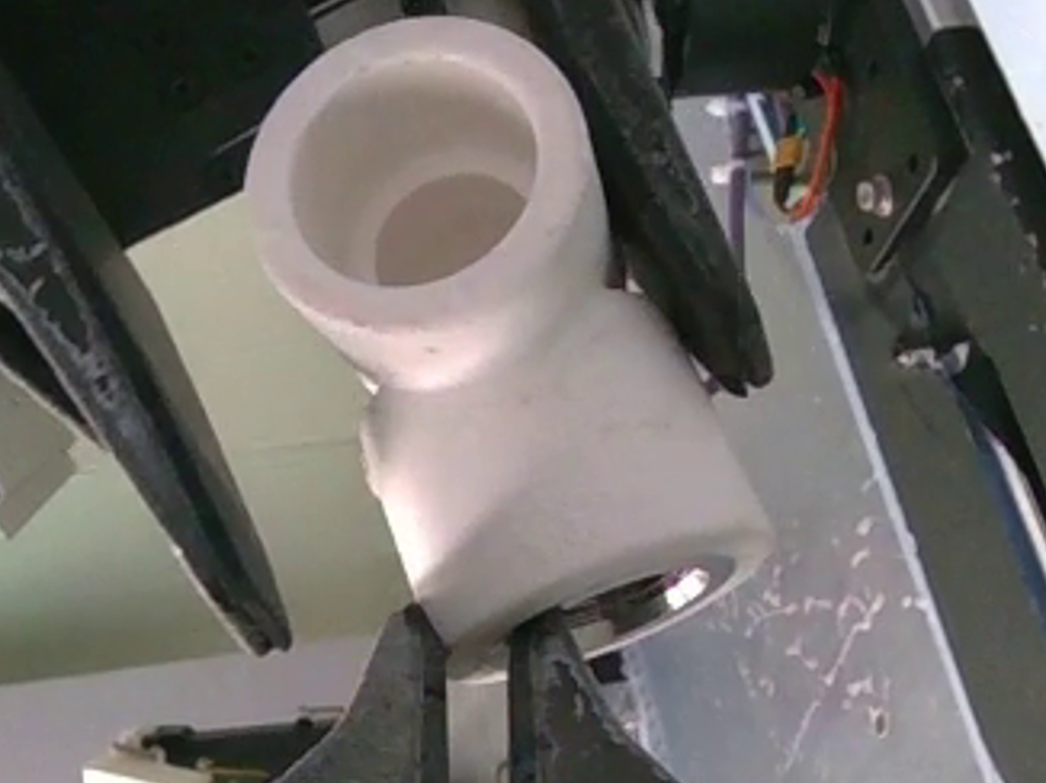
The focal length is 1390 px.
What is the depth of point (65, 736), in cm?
208.9
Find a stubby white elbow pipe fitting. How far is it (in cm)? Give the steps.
Location: (563, 489)
Edge pixels: (353, 38), (628, 639)
Size in pixels = sqrt((628 - 353)^2 + (639 - 38)^2) = 661 px
True size: about 6.6 cm
Depth = focal length * true size / size in pixels = 1390 * 6.6 / 661 = 13.9 cm
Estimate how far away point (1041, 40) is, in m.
0.389
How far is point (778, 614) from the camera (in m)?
0.615
